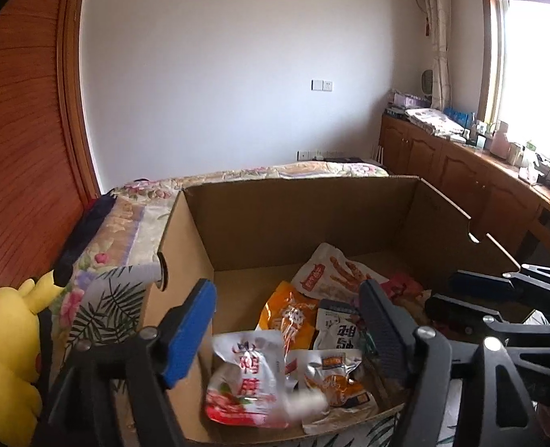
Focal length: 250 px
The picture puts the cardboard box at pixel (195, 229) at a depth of 27.7 centimetres.
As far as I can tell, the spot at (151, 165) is 186.5 centimetres from the camera.
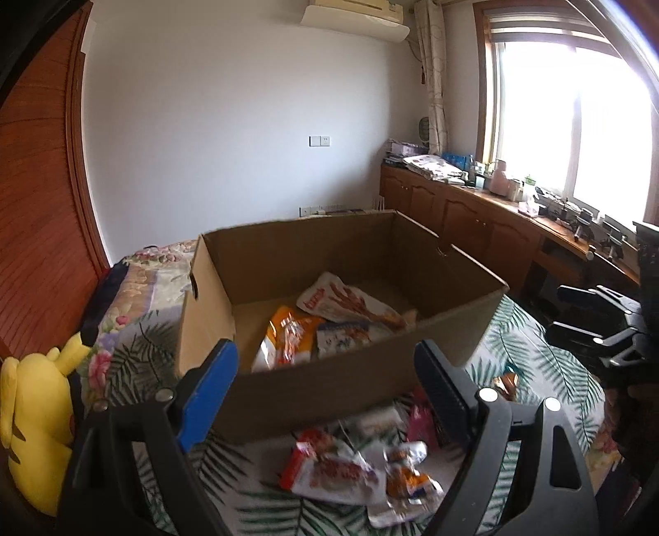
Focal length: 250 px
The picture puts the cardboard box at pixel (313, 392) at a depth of 17.2 centimetres.
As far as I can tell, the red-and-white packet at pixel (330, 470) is 17.3 centimetres from the camera.
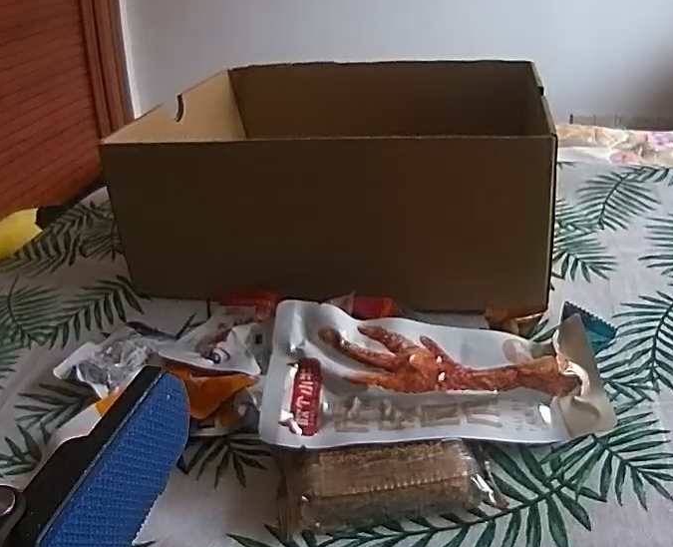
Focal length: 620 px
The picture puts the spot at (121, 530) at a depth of 8.9 centimetres.
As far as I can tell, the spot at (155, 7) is 230.8 centimetres from the camera.
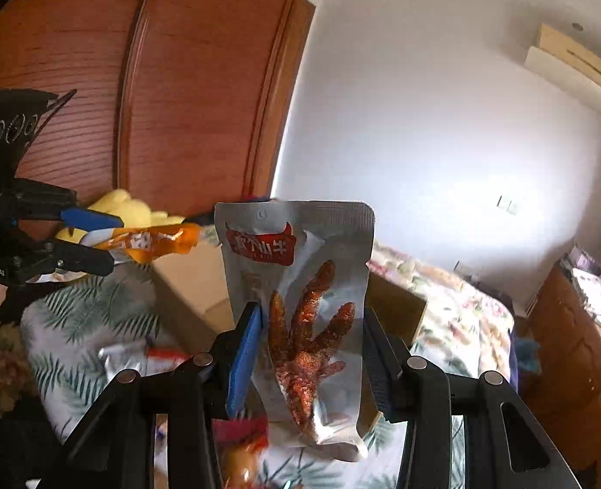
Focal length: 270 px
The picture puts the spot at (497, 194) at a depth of 152.3 centimetres.
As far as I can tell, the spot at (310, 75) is 201.1 centimetres from the camera.
